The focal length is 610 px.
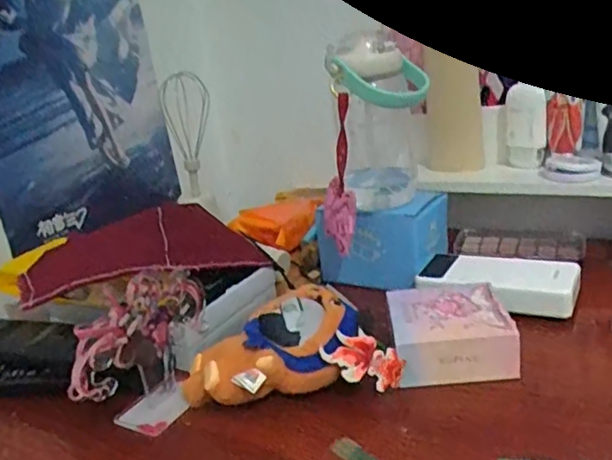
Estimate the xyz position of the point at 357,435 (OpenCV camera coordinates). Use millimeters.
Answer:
(40, 160, 472)

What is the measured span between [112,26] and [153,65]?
0.085m

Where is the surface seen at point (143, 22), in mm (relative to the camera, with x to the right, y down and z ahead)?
(-207, -266, 775)

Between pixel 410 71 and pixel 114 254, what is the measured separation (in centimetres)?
32.7

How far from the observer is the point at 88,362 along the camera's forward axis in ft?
1.382

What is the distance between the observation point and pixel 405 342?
1.532 feet

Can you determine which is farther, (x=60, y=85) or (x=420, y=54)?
(x=420, y=54)

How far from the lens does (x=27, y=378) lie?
0.524m

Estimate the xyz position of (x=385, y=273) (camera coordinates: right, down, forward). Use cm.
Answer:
(8.3, 4.5, 62.7)

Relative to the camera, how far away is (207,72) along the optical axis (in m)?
0.893

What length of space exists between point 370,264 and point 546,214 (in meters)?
0.220

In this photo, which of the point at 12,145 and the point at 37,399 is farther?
the point at 12,145

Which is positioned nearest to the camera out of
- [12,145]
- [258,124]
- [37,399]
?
[37,399]

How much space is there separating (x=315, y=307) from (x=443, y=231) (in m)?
0.228

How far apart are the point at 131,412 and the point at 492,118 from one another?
0.534 metres

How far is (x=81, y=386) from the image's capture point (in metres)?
0.415

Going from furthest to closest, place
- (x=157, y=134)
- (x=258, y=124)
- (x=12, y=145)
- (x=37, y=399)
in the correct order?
(x=258, y=124) → (x=157, y=134) → (x=12, y=145) → (x=37, y=399)

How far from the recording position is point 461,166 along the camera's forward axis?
2.495ft

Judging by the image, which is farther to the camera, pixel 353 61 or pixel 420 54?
pixel 420 54

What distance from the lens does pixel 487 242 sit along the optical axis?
70.5cm

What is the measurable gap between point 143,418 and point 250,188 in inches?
22.15

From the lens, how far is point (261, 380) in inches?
17.29

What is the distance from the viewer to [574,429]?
46.9 centimetres
